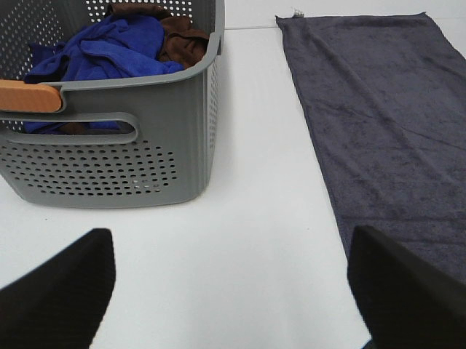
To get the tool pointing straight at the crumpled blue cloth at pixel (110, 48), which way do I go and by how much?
Left by 6.1 inches / up by 1.6 inches.

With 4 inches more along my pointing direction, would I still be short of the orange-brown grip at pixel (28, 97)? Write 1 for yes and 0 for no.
1

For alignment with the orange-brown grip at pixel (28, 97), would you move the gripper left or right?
Left.

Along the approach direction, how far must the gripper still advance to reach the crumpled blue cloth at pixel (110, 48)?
15.7 inches.

